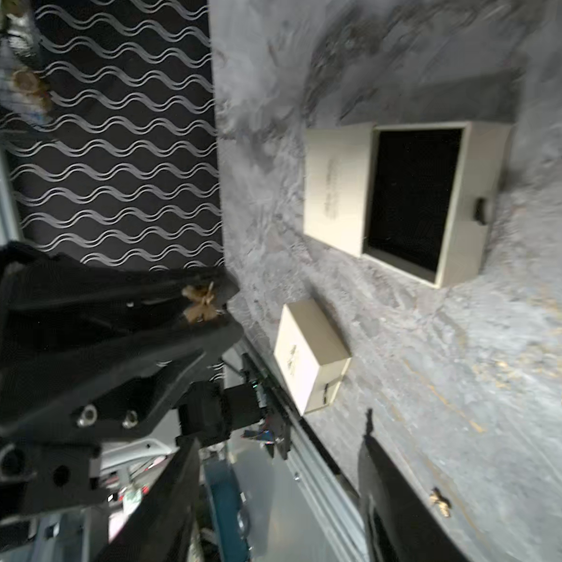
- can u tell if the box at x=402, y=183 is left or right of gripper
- To reach the box at x=402, y=183, the hand has to go right.
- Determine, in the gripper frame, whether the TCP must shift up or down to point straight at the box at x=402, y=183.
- In the gripper's own frame, the vertical direction toward the box at x=402, y=183 is up.
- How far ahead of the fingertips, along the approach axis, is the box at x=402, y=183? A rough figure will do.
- The forward offset of the box at x=402, y=183 from the gripper's fingertips along the tool axis is 13 centimetres.
